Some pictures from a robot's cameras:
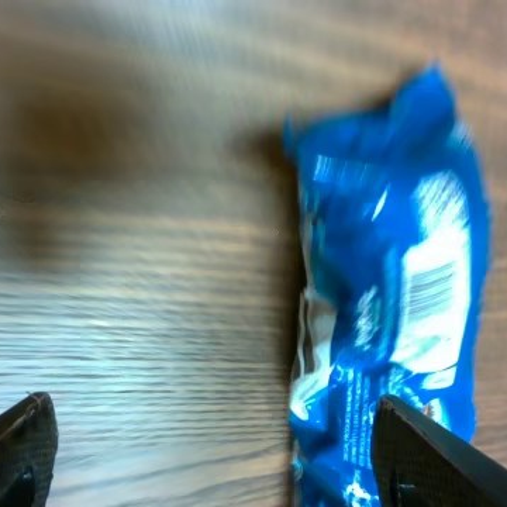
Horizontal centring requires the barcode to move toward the left.
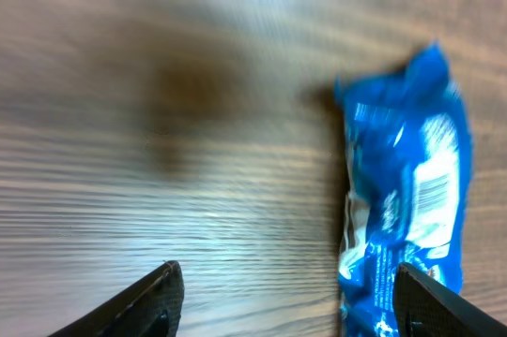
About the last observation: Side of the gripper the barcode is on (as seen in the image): right
